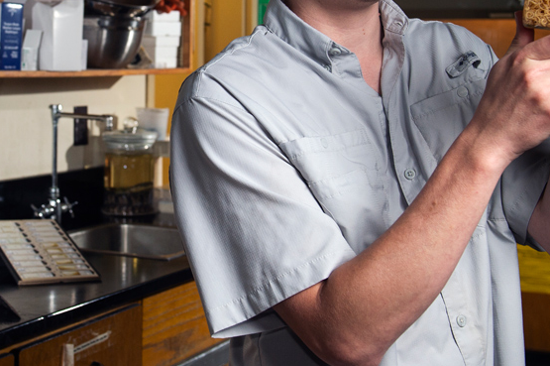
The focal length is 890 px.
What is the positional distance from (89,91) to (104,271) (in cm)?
103

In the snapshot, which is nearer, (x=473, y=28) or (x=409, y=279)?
(x=409, y=279)

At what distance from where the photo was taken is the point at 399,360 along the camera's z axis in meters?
1.06

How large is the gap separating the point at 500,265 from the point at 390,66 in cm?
28

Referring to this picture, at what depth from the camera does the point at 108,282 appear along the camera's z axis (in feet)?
7.07

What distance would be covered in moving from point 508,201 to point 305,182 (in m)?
0.28

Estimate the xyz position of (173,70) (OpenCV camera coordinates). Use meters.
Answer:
(-0.34, -0.38, 2.96)

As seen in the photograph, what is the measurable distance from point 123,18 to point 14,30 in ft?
1.35

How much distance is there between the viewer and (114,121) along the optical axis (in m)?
2.89

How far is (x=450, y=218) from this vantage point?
89cm

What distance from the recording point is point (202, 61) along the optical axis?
425 centimetres

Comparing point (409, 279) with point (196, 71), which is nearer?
point (409, 279)

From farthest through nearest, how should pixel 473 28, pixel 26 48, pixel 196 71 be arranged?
pixel 473 28, pixel 26 48, pixel 196 71

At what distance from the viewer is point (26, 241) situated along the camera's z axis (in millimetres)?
2247

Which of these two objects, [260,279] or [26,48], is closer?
[260,279]

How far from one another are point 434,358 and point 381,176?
0.22 metres

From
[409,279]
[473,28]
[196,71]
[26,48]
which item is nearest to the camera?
[409,279]

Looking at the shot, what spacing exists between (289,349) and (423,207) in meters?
0.29

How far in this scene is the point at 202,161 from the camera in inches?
40.1

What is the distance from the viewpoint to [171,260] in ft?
7.96

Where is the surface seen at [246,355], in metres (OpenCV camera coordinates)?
(-0.04, 0.22, 1.15)

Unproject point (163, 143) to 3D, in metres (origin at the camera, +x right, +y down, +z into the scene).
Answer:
(-0.40, -0.14, 3.15)

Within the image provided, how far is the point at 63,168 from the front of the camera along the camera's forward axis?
2.99 meters
